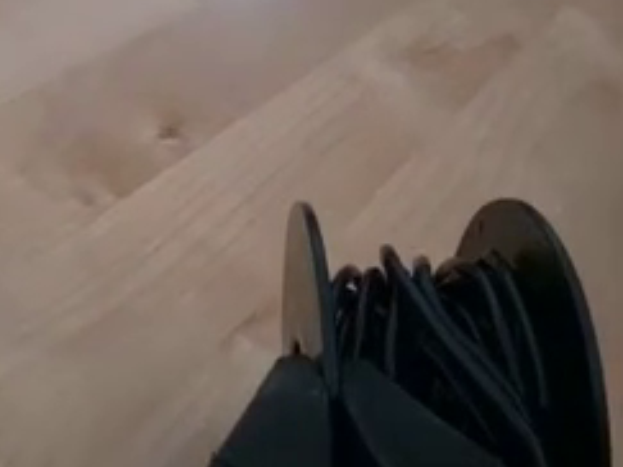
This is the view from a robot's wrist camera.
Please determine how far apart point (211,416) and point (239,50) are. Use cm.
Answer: 13.4 cm
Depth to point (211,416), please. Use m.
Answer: 0.170 m
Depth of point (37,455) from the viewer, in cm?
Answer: 15.2 cm
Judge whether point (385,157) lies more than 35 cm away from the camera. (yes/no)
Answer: no
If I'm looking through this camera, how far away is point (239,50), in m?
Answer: 0.264 m
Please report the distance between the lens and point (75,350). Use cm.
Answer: 17.0 cm
